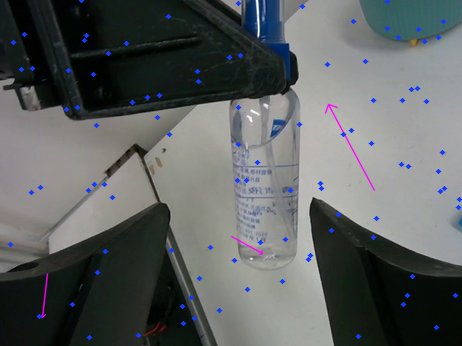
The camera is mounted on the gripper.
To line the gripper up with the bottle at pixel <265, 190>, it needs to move 1.2 cm right.
